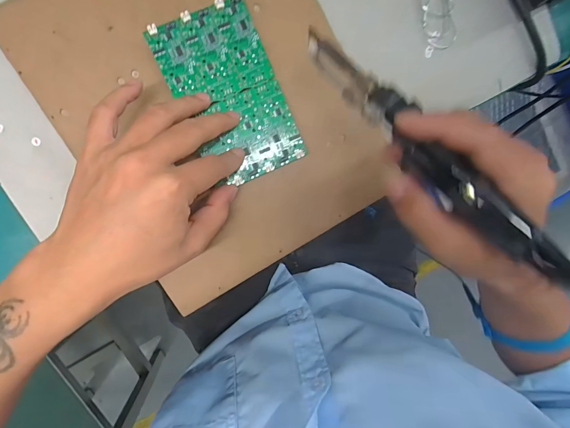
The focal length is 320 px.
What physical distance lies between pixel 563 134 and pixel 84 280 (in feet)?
3.71

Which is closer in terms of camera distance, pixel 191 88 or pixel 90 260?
pixel 90 260

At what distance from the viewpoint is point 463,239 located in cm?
18.9

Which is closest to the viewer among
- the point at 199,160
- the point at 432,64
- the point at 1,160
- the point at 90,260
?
the point at 90,260

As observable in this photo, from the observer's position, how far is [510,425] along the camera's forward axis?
234 millimetres

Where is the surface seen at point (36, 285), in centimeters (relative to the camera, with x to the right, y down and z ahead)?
(-14.7, 4.2, 18.9)

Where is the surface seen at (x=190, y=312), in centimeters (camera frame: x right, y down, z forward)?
(-8.5, 8.8, 28.5)

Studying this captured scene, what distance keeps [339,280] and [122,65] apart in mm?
351

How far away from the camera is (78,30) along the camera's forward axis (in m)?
0.25

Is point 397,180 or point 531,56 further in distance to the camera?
point 531,56

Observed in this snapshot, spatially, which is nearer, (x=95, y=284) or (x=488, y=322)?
(x=95, y=284)

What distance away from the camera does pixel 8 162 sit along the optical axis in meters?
0.25

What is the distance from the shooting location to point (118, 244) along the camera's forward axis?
189mm

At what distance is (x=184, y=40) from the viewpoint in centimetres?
25.5

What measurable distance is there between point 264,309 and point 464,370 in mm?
226

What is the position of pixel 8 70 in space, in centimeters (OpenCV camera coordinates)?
(-21.3, -11.0, 24.6)

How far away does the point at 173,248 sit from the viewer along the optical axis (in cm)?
21.0

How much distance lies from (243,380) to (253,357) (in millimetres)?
28

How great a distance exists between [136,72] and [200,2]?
0.254ft

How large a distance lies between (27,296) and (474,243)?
266 mm

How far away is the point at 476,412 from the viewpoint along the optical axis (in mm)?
246

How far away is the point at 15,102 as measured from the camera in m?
0.25

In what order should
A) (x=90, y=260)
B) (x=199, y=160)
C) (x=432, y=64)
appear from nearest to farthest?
(x=90, y=260), (x=199, y=160), (x=432, y=64)
